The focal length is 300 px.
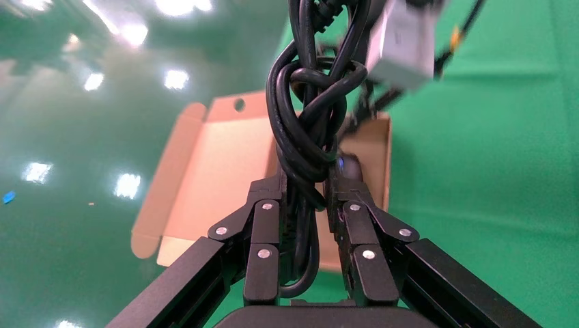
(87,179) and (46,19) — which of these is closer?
(87,179)

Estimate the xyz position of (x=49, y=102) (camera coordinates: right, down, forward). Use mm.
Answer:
(-606, -165, 741)

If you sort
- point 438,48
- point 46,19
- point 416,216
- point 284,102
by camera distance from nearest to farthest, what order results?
point 284,102 → point 416,216 → point 438,48 → point 46,19

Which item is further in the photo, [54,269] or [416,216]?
[54,269]

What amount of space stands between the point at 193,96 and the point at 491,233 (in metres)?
0.58

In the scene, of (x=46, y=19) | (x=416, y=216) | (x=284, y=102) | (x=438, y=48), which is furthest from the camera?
(x=46, y=19)

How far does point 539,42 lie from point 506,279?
0.39m

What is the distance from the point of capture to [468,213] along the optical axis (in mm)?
408

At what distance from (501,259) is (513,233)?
39mm

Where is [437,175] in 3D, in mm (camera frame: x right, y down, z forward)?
(218, 11, 439)

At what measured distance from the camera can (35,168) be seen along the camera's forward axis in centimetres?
65.1

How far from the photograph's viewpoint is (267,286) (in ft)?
0.28

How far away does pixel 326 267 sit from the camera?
413mm

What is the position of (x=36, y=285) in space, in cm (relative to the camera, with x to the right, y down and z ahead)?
(-45.2, 21.0, 52.5)

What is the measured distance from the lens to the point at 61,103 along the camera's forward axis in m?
0.73

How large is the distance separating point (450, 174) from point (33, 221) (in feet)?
2.53

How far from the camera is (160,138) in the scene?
601 millimetres

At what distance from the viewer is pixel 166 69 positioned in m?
0.69

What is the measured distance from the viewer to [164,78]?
2.210 ft

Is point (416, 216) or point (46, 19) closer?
point (416, 216)

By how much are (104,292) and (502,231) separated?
609 millimetres

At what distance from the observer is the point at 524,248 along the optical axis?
14.83 inches

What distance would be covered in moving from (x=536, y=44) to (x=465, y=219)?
0.33m
